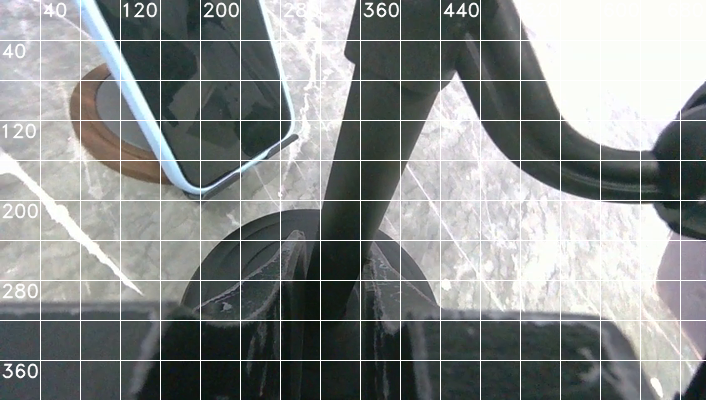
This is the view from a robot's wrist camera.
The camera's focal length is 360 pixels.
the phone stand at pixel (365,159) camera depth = 8 cm
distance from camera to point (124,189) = 17 cm
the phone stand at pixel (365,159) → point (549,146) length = 4 cm
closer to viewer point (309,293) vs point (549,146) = point (549,146)
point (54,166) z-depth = 16 cm
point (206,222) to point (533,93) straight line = 16 cm
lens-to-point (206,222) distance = 18 cm
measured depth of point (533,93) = 6 cm
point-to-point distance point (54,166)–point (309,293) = 14 cm
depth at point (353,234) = 10 cm
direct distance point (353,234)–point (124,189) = 13 cm
